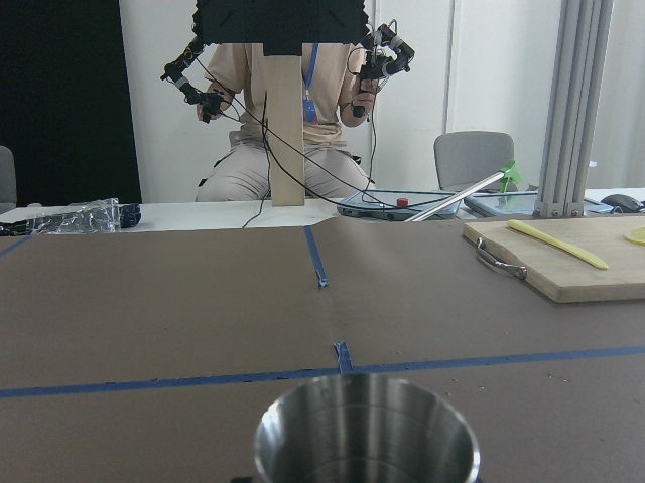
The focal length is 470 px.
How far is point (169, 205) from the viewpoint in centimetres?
133.6

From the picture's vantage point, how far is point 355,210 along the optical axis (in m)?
1.18

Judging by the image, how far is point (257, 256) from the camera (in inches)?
22.89

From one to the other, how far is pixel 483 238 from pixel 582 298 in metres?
0.17

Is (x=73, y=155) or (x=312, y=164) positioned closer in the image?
(x=312, y=164)

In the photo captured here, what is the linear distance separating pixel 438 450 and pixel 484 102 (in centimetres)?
274.0

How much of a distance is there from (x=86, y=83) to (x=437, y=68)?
179.1 centimetres

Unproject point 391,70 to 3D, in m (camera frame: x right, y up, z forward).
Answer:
(0.187, 0.475, 1.283)

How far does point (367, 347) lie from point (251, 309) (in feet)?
0.41

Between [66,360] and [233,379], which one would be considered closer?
[233,379]

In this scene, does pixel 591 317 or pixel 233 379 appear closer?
pixel 233 379

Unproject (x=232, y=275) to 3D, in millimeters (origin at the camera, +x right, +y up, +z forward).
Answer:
(-101, -35, 522)

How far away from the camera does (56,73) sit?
2.21 meters

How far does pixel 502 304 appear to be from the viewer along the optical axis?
1.443ft

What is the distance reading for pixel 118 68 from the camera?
88.77 inches

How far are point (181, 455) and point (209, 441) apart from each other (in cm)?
1.7

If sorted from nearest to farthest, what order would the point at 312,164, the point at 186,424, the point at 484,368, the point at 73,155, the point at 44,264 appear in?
the point at 186,424
the point at 484,368
the point at 44,264
the point at 312,164
the point at 73,155

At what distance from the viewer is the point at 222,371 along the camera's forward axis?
338 mm

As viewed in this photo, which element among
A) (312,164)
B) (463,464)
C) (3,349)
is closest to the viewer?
(463,464)

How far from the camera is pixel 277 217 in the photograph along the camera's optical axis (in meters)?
1.19

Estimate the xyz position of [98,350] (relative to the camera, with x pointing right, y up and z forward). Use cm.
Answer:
(-17.7, -8.4, 36.8)

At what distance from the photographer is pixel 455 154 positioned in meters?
2.22

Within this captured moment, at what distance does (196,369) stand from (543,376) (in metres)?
0.25
